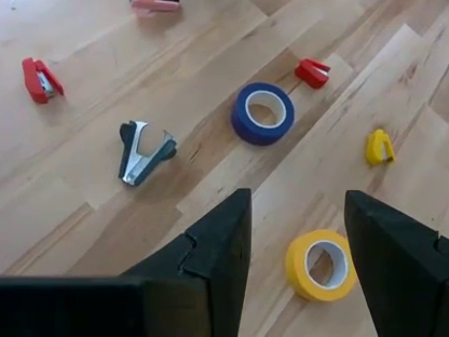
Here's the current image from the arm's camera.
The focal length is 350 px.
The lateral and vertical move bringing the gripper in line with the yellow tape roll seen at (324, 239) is 4 cm to the right and 14 cm down.
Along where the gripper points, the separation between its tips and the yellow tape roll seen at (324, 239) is 18 cm.
